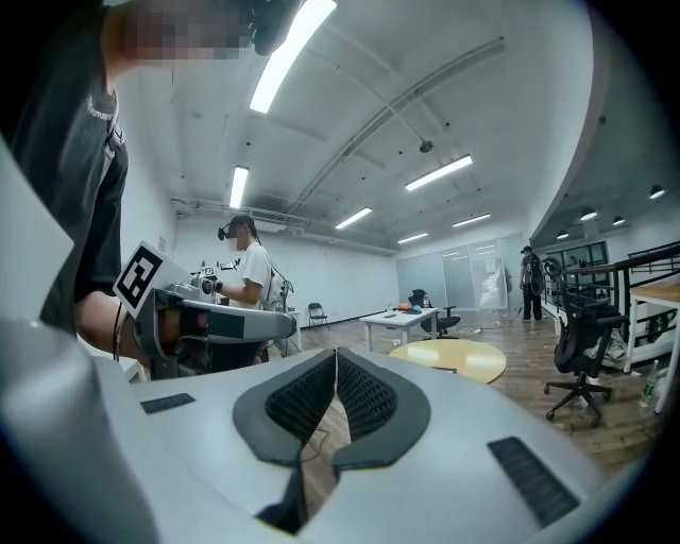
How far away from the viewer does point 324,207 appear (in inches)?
191.04

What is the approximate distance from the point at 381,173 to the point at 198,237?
4.771 meters

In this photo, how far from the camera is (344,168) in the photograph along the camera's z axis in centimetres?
318.7

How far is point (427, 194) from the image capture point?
424.1cm

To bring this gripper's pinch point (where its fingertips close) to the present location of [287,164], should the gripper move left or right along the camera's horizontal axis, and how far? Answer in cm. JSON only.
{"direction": "left", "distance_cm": 94.3}

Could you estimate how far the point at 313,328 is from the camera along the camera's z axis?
4.707 metres

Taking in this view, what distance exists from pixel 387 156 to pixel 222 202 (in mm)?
3927

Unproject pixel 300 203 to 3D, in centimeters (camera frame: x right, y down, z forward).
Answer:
(-96.2, -167.7, 388.5)

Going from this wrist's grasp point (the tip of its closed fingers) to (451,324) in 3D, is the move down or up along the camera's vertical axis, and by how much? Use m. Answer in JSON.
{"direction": "down", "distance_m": 0.852}

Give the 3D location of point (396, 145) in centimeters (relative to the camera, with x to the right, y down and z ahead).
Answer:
(112.9, -236.5, 251.1)

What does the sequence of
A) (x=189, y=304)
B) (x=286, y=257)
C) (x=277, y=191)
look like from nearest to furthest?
(x=189, y=304) → (x=277, y=191) → (x=286, y=257)

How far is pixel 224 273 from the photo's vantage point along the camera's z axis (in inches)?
137.33

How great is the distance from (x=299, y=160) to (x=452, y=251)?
609.8 cm

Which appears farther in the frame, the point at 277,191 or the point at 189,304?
the point at 277,191

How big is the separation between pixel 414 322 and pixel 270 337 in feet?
5.572

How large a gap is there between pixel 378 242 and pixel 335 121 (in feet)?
17.867

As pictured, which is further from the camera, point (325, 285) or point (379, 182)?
point (325, 285)

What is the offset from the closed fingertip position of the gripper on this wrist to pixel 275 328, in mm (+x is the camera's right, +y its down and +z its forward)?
(-50, 3, 31)

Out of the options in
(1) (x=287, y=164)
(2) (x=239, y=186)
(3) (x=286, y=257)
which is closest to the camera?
(2) (x=239, y=186)

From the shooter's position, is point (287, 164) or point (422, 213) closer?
point (287, 164)

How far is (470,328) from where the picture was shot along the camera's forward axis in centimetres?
291.2

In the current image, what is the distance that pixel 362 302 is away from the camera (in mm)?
6090

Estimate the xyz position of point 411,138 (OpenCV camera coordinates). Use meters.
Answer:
(1.368, -2.408, 2.324)

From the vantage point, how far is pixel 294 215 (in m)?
4.648

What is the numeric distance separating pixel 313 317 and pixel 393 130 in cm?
475.7

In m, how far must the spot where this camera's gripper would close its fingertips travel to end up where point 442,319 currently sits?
3.106

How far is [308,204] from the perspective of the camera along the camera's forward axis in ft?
15.006
